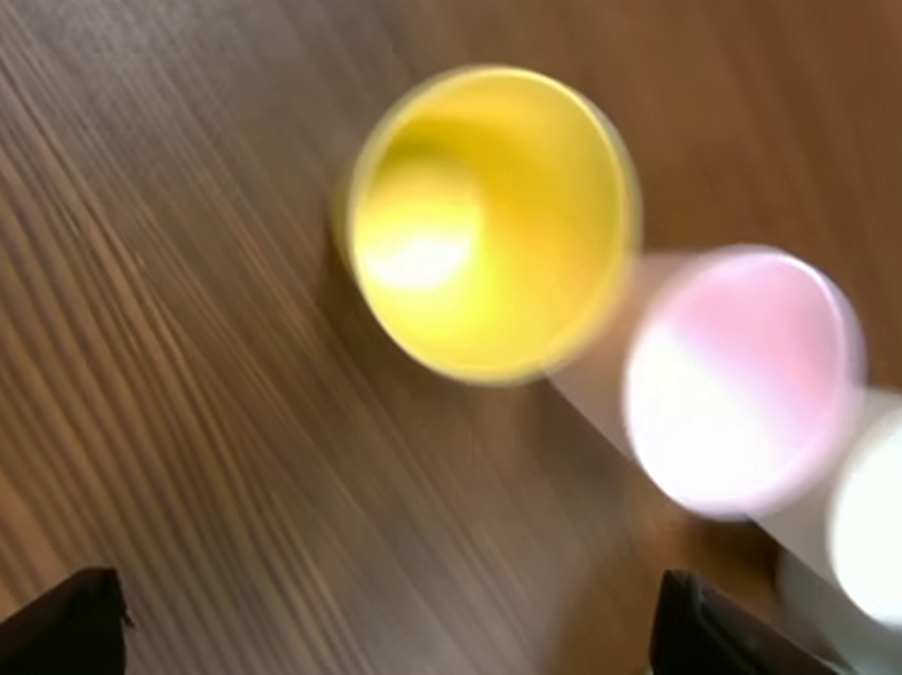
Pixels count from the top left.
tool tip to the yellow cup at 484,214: 19.9 centimetres
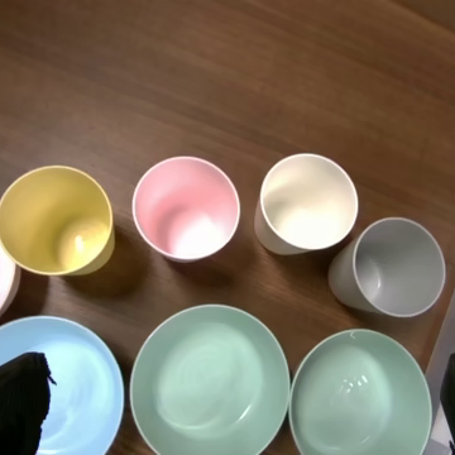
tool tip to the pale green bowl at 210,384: 27.2 centimetres
